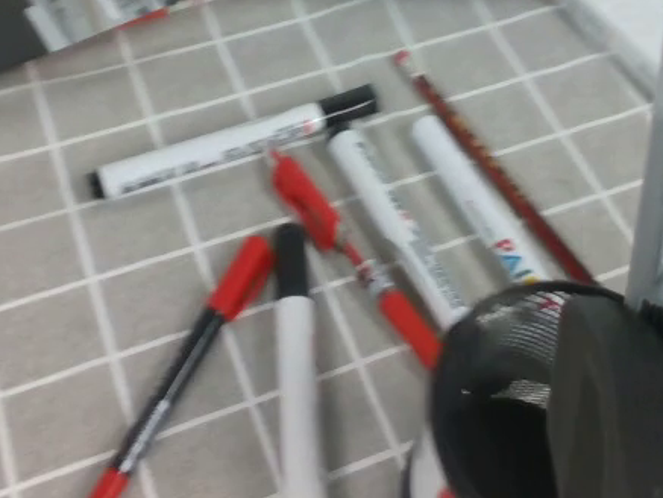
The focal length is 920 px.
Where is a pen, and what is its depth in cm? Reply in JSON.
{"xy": [131, 175], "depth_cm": 42.4}
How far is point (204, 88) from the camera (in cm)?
47.1
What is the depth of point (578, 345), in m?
0.104
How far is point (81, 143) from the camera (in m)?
0.448
